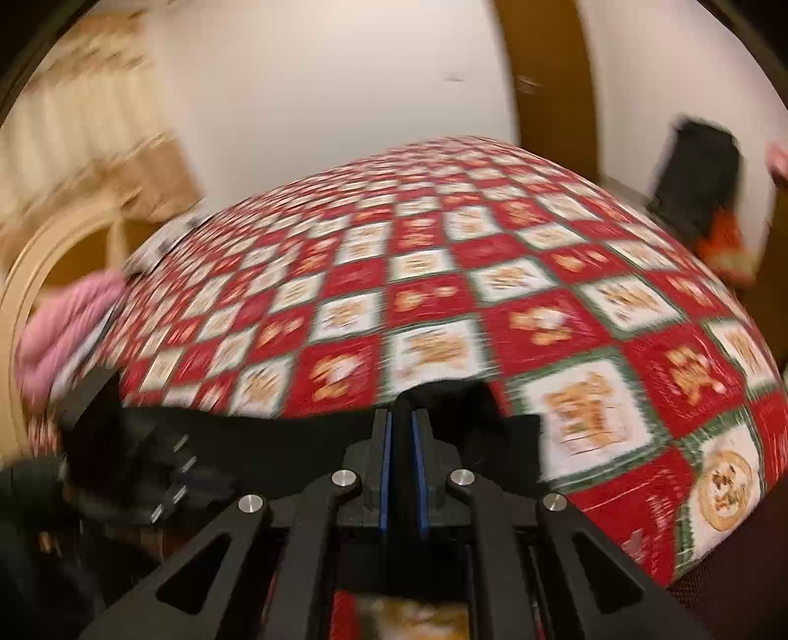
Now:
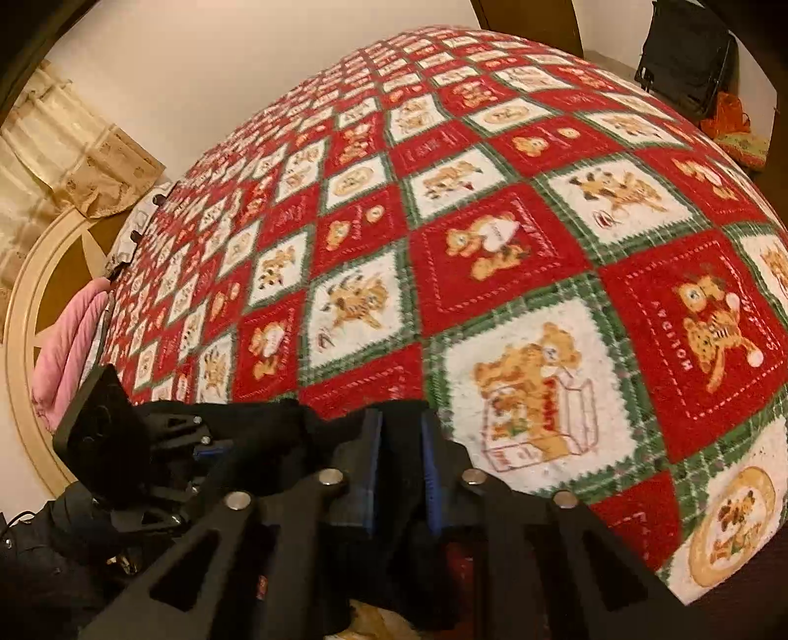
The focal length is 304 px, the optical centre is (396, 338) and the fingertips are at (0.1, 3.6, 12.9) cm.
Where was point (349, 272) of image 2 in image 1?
[426, 329]
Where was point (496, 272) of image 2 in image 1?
[551, 341]
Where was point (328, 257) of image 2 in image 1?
[402, 315]
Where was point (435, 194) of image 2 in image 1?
[497, 286]
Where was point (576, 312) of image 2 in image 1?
[606, 366]
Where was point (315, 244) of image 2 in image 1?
[387, 304]
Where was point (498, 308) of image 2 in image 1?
[555, 362]
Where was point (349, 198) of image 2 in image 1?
[418, 276]
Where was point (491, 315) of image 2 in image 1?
[550, 366]
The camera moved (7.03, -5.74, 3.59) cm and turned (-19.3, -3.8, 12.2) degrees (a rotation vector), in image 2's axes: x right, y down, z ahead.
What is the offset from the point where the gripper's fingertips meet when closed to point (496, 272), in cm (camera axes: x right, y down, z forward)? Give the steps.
In image 1: (551, 341)
Lens distortion: too large to triangulate
Depth by eye ≈ 15.4 cm
Right of the camera ≈ 5.4 cm
Down from the camera ≈ -3.5 cm
Offset = (right, down, depth) − fingertips = (5.4, -3.5, 15.4) − (0.1, 3.6, 12.9) = (5.3, -7.1, 2.5) cm
If I closed now, would that point be between the fingertips? no
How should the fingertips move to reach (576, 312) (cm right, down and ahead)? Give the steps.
In image 1: (606, 366)
Lens distortion: noticeable, but triangulation still works here
With the camera's turn undone = (606, 366) rotated by (19.3, 3.8, -12.2) degrees = (640, 208)
Shift in y = 208 − 312 = -104 px
Pixels from centre = 208 − 338 = -130 px
Depth = (focal length × move down − pixels from centre × move ahead) / shift = (304 × (-5.74) − (-130) × 3.59) / (-104) = (-1744.96 − (-466.7)) / (-104) = -1278.26 / (-104) = 12.3 cm
Right of the camera ≈ 8.4 cm
Down from the camera ≈ -1.2 cm
Offset = (right, down, depth) − fingertips = (8.4, -1.2, 12.3) − (0.1, 3.6, 12.9) = (8.3, -4.8, -0.6) cm
If I closed now, would that point be between the fingertips? no
